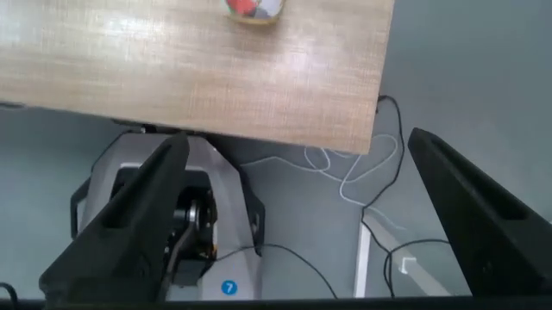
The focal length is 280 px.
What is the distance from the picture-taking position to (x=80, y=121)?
3.313 ft

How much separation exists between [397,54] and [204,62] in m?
0.889

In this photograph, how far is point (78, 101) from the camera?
29.7cm

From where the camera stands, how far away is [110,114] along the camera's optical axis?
0.980 ft

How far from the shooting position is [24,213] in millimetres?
1020

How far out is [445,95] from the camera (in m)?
0.990

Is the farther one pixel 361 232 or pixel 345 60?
pixel 361 232

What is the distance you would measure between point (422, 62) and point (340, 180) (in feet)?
1.649

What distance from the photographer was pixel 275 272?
1.040m

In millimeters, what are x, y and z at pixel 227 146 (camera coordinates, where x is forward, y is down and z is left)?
(1021, -28, 171)

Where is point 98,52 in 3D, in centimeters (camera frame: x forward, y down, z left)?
(29.3, -10.7, 18.3)

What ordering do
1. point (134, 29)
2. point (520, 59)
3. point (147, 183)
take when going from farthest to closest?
point (520, 59)
point (134, 29)
point (147, 183)

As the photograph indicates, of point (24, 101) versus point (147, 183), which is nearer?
point (147, 183)

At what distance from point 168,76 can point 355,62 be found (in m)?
0.195

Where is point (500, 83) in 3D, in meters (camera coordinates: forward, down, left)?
(0.989, -0.253, -0.796)

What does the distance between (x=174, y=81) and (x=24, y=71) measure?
15.8 centimetres

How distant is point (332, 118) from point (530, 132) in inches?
43.22

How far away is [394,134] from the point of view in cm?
100.1

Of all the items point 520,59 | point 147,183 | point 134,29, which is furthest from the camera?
point 520,59

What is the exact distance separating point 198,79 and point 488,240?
0.912ft

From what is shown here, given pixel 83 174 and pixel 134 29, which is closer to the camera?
pixel 134 29

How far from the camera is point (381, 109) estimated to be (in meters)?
1.006

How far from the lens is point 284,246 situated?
1033mm
